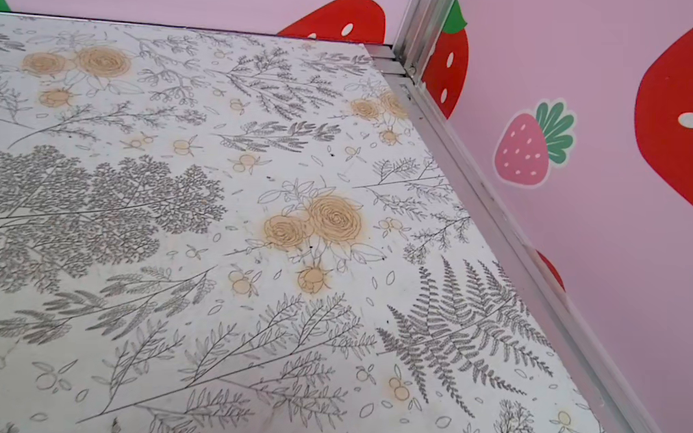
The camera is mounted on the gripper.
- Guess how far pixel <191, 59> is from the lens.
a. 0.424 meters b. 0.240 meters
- a.
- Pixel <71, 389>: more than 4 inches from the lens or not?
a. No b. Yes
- b.
